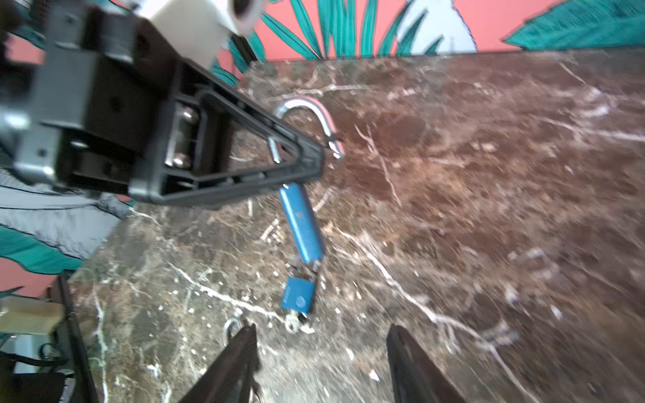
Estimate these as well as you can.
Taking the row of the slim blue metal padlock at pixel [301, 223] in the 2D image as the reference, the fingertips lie below it.
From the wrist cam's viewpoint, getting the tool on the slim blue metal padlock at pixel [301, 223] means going up.
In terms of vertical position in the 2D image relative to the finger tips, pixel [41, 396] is further down.
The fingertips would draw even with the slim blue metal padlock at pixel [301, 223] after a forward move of 4cm.
